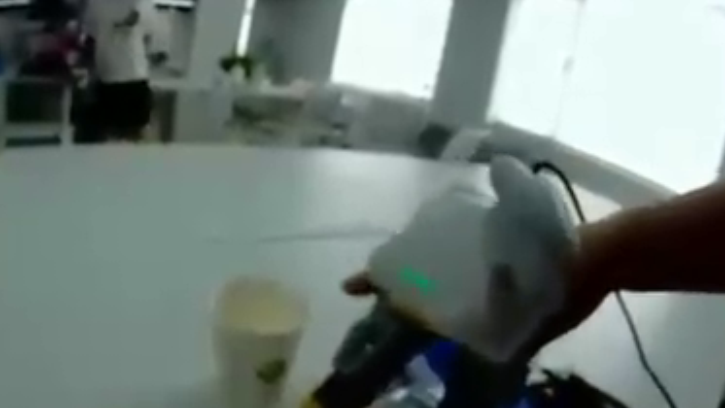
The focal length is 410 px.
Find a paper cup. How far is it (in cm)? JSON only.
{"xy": [261, 313], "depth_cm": 29.1}
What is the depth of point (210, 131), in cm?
300.7
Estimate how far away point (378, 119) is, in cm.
268.0
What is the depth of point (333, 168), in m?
1.05
